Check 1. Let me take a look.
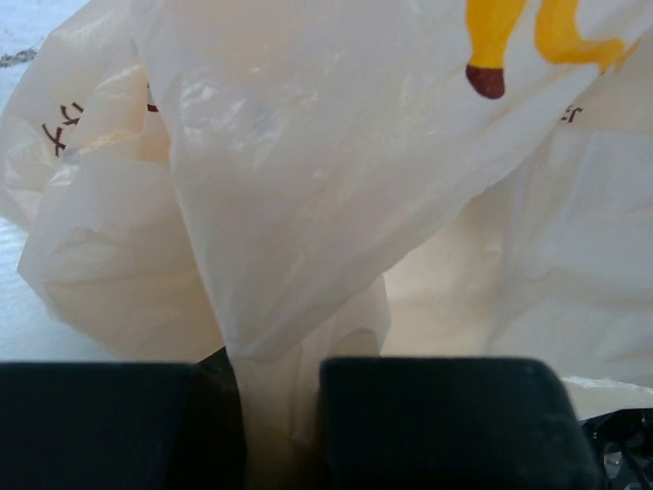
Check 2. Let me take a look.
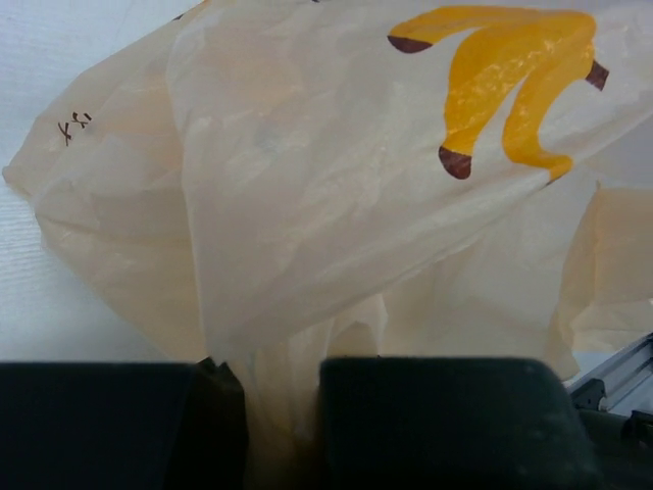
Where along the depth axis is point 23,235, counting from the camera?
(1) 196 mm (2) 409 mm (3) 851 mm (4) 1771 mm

1

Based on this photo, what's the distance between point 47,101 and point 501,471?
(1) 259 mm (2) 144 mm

1

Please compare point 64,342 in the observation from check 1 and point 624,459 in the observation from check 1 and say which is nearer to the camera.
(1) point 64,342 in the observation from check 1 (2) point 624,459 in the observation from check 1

1

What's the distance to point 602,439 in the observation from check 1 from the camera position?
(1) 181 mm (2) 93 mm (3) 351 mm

3

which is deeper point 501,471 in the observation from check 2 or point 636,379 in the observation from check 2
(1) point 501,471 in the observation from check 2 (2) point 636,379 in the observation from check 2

2

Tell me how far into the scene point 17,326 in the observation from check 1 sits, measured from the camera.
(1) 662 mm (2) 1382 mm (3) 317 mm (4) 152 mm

4

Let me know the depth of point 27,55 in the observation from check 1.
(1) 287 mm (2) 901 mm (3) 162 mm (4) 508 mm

3

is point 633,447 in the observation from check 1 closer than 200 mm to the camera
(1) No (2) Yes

1

